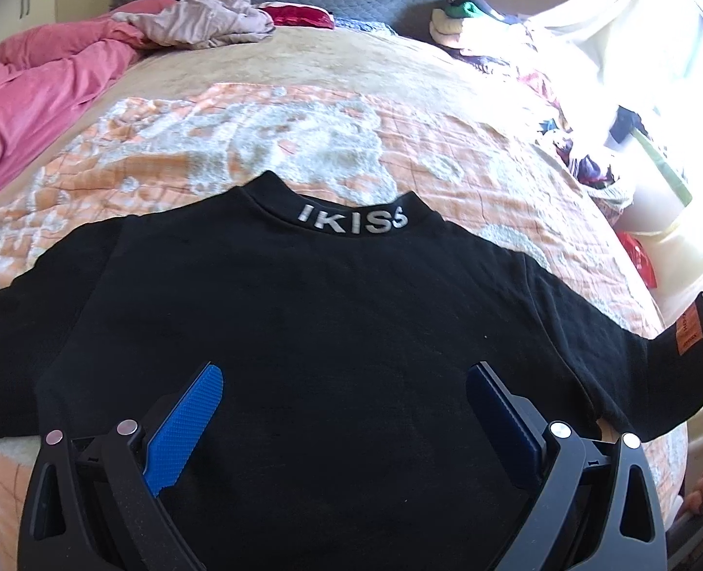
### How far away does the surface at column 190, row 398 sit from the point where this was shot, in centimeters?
8.4 cm

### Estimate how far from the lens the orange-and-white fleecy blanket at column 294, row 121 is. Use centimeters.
34.2 cm

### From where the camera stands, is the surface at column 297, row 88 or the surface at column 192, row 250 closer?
the surface at column 192, row 250

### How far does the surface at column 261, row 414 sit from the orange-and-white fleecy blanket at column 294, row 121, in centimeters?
34.6 cm

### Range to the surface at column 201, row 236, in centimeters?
19.6 cm

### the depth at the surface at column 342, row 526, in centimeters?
11.5 cm

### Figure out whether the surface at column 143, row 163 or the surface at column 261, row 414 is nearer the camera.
the surface at column 261, row 414

